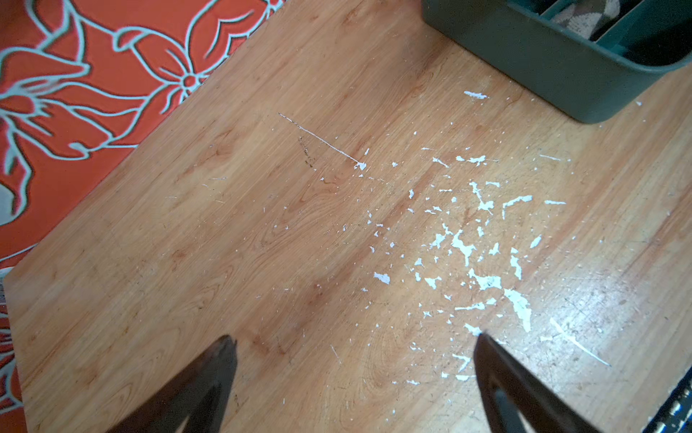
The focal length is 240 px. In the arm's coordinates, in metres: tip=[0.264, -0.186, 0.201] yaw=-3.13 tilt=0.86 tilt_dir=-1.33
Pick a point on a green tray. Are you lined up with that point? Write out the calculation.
Green tray: at (589, 77)
Spot straight below the gripper: (390, 322)
Offset right in the picture ≈ 0.211 m
Offset up in the picture ≈ 0.211 m
Picture right, in the arm's axes = (cos(yaw), sin(yaw)) = (cos(-3.13), sin(-3.13)) = (-1.000, -0.012)
Picture up, in the arm's axes = (-sin(yaw), cos(yaw)) = (0.012, -1.000)
Move = offset right × picture right + offset up × picture up = 0.211 × (-1.000, -0.012) + 0.211 × (0.012, -1.000) = (-0.208, -0.214) m
Goal = tip + move = (0.264, -0.186) + (-0.208, -0.214) = (0.056, -0.400) m
Distance to move = √((-0.208)² + (-0.214)²) = 0.298 m
Lined up (within 0.02 m)? 0.298 ≥ 0.02, so no
